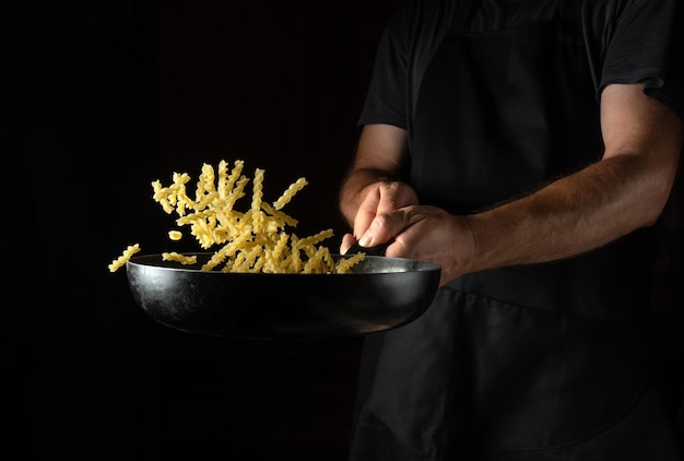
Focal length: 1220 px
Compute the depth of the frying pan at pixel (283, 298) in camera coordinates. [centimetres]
Estimated at 108 centimetres.

